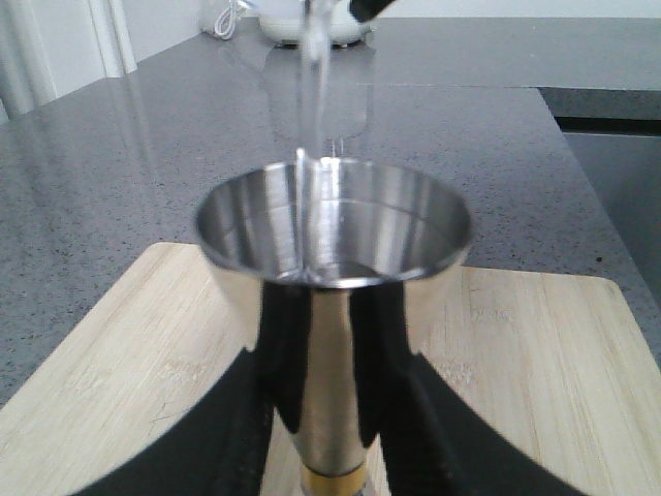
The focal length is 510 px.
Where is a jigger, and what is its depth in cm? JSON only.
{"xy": [334, 289], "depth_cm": 6.6}
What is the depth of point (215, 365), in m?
0.235
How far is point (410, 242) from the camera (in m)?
0.100
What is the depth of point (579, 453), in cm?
19.1
